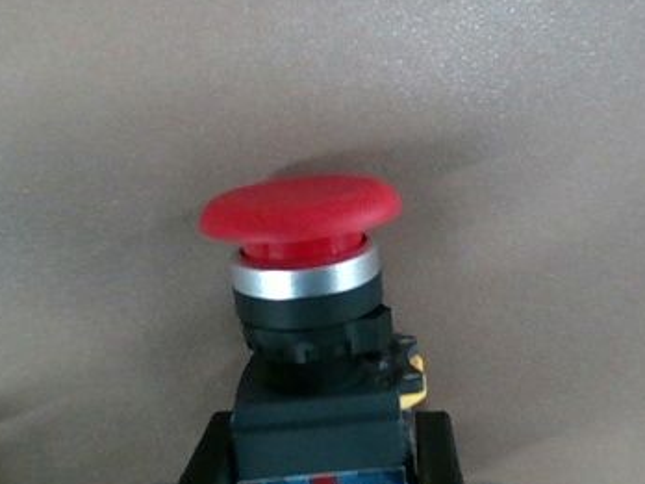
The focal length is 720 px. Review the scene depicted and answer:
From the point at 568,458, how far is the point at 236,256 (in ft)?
0.31

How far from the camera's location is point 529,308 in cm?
16.6

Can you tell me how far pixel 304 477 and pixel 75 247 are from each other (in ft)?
0.24

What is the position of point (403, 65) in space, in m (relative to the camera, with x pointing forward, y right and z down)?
(0.157, 0.018, -0.039)

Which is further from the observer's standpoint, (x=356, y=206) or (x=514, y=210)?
(x=514, y=210)

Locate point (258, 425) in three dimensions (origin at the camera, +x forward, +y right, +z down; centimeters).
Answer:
(14.4, -1.2, 3.5)

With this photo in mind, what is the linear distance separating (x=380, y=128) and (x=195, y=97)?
4.2 cm

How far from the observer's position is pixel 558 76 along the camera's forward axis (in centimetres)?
15.6

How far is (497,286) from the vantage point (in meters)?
0.17

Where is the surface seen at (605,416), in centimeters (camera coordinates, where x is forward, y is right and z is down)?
(17.1, 6.8, 4.2)

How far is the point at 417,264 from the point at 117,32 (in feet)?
0.28

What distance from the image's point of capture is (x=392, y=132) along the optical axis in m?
0.16

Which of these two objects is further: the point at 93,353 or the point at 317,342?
the point at 93,353

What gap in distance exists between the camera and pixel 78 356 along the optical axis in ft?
0.57

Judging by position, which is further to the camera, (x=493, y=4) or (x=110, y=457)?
(x=110, y=457)

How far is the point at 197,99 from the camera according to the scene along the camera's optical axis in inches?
6.31

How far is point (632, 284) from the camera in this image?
0.16 metres

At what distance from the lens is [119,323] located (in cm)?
17.1

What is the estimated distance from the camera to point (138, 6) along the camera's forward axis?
157mm

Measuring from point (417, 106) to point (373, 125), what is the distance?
0.01 metres

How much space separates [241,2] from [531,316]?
9.7 cm
